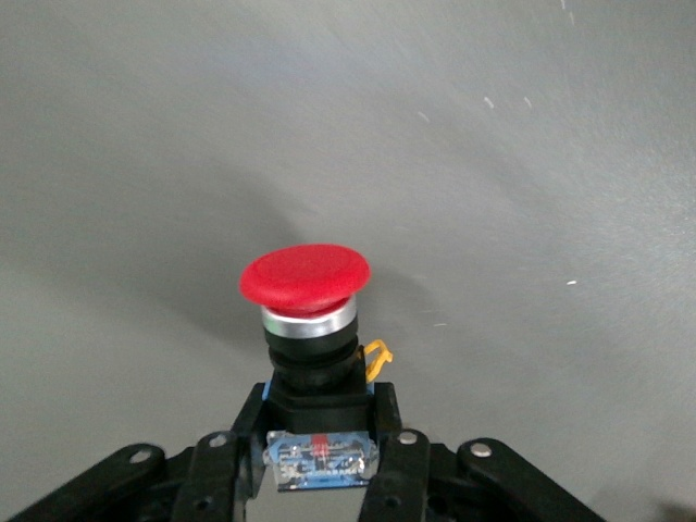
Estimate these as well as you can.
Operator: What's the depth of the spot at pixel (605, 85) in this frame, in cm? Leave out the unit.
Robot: 15.5
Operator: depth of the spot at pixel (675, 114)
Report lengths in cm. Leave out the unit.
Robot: 15.5
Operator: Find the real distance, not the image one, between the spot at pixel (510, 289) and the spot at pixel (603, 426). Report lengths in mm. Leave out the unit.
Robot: 87
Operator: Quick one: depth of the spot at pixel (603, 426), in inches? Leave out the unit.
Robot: 7.9
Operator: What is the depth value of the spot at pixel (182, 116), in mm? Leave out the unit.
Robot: 176
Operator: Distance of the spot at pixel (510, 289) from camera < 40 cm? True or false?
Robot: True
